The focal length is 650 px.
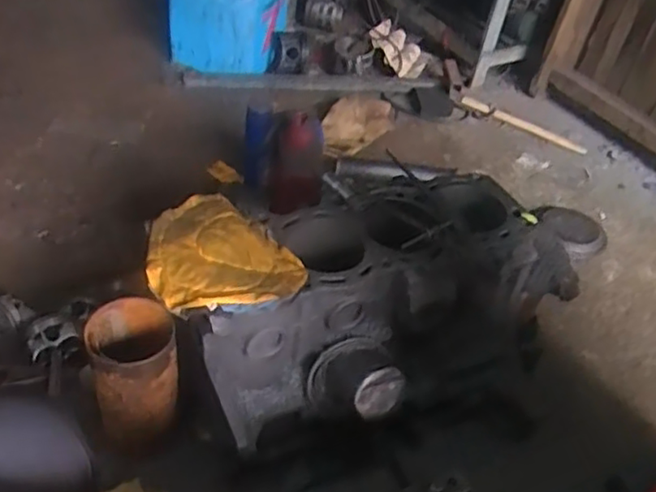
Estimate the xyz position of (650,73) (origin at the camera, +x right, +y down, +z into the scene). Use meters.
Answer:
(0.623, -0.331, 1.353)

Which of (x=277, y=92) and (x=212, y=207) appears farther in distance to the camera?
(x=277, y=92)

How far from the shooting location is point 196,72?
55.63 inches

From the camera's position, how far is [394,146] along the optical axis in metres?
1.330

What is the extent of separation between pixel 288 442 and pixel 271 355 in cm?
12.3

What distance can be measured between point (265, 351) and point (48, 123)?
0.846 metres

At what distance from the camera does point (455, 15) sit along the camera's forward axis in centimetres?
149.1

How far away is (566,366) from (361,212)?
0.365m

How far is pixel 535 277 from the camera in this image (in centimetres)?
87.1

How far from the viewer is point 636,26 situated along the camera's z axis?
135.7 centimetres

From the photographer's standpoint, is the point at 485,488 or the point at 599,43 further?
the point at 599,43

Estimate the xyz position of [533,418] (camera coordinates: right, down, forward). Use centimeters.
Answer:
(26.7, 22.6, 85.8)

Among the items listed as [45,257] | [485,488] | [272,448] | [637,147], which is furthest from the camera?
[637,147]

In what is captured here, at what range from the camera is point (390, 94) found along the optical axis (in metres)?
1.434

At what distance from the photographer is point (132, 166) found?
1239 mm

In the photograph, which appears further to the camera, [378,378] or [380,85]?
[380,85]

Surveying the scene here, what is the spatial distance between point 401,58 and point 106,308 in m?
0.999

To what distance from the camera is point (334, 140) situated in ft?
4.314

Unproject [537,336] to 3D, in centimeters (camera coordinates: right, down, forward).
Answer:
(27.1, 12.0, 86.8)

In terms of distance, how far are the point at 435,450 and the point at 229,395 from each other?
30.9cm

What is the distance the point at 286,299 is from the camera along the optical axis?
2.064 feet

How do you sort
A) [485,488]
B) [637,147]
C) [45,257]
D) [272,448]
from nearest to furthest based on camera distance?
1. [272,448]
2. [485,488]
3. [45,257]
4. [637,147]

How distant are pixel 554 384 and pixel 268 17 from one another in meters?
0.898
